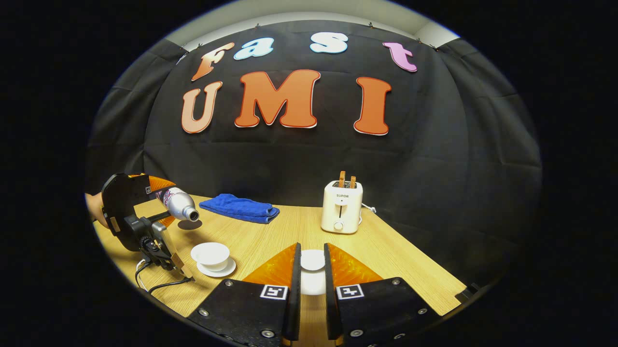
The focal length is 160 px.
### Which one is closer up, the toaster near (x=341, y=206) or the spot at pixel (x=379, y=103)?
the toaster near (x=341, y=206)

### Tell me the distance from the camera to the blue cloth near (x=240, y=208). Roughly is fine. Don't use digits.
fifty-eight centimetres

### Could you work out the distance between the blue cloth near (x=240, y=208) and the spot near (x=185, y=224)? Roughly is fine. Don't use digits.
twenty-five centimetres

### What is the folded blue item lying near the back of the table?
A cloth or towel

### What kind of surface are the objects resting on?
A light wooden tabletop

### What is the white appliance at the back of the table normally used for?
Toasting bread

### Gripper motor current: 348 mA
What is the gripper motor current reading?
348 mA

